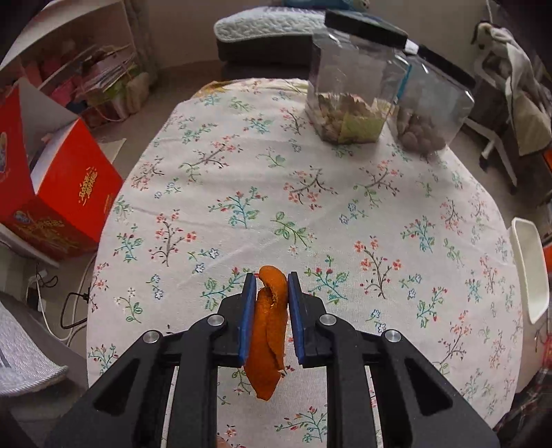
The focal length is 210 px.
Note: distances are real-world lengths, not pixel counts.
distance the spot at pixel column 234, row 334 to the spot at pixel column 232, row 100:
12.3 in.
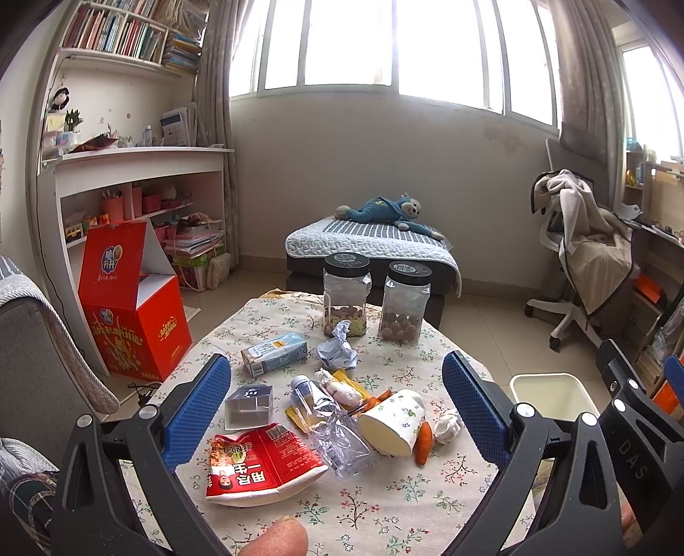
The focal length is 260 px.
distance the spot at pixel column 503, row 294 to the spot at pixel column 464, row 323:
19.4 in.
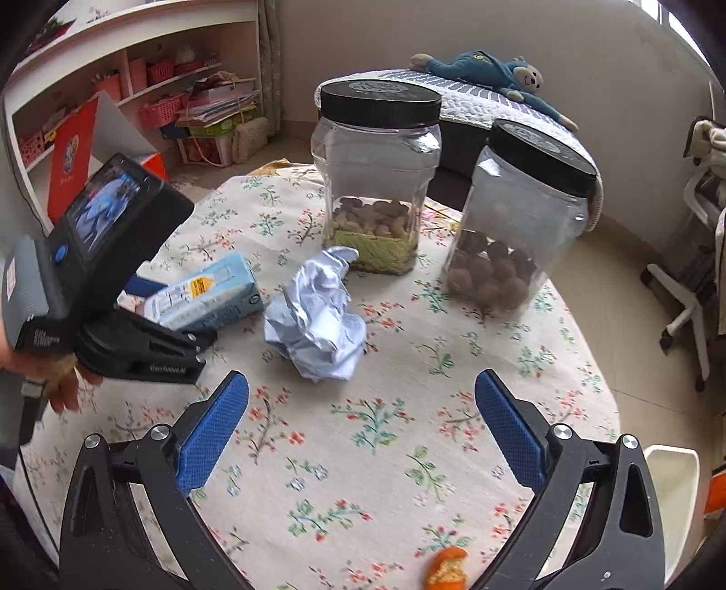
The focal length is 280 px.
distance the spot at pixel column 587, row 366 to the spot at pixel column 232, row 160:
49.5 in.
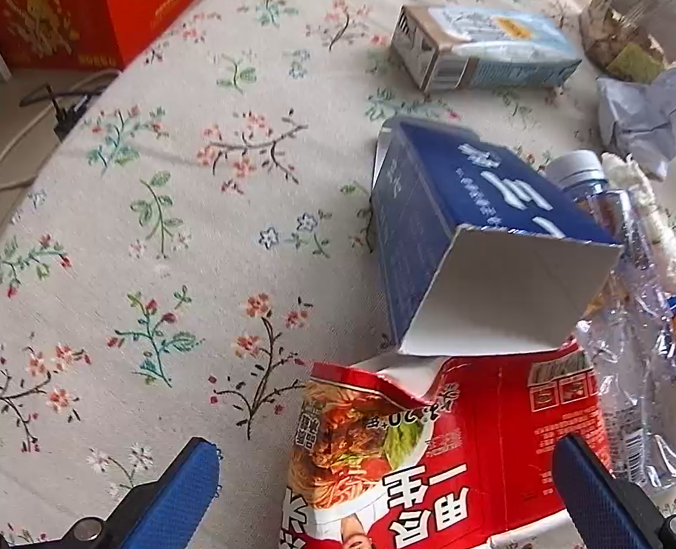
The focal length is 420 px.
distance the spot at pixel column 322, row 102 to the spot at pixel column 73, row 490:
8.6 in.
